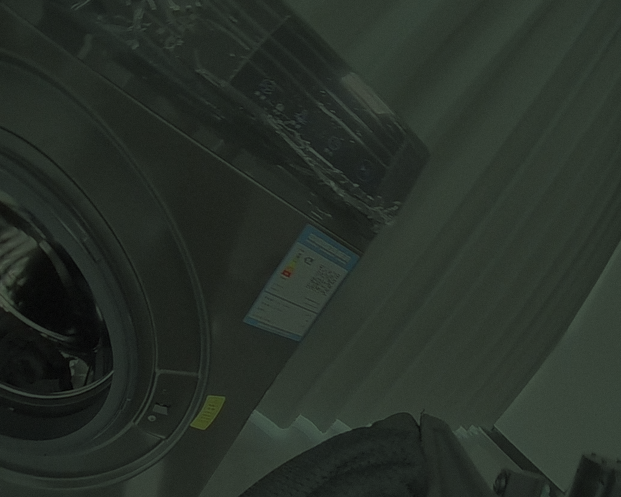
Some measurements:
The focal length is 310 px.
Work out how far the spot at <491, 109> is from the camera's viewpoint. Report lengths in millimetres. 776
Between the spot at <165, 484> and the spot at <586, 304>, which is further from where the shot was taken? spot at <586, 304>
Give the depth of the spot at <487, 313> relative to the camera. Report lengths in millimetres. 1149
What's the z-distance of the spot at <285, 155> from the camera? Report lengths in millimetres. 242
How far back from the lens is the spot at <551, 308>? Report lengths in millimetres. 1396
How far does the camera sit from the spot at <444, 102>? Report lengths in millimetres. 701
